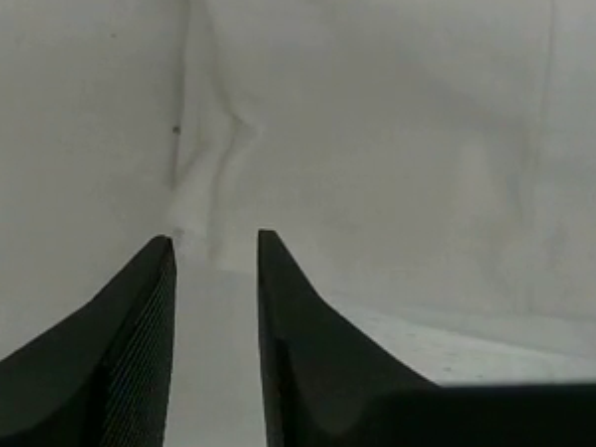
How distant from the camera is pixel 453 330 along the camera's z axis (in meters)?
0.240

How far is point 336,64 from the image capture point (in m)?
0.220

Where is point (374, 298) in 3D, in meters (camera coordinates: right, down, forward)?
(0.023, 0.022, 0.240)

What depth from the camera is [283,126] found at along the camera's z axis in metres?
0.227

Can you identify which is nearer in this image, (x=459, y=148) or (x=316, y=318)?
(x=316, y=318)

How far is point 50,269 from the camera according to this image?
25.1 centimetres

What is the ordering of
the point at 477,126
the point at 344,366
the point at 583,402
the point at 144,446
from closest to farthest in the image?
the point at 583,402, the point at 344,366, the point at 144,446, the point at 477,126

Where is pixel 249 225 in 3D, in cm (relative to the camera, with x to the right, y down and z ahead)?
(-1.5, 0.0, 23.7)

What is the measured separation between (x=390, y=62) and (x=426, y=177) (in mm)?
35

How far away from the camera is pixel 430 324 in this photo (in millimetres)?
241

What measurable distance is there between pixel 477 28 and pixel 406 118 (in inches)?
1.23

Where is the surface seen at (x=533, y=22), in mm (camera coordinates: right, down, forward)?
(63, -54, 211)

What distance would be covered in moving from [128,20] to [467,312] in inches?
5.21

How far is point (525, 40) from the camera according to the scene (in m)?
0.213

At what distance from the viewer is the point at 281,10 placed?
8.55 inches

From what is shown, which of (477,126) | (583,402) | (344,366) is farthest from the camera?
(477,126)

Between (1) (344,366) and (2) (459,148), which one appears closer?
(1) (344,366)

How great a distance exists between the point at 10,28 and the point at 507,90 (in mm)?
147

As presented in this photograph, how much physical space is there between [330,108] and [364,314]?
6.4 centimetres

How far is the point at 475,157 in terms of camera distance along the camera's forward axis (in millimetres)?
224

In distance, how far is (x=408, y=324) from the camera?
0.792 feet

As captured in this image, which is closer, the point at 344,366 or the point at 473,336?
the point at 344,366

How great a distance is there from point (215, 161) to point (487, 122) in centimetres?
7.9
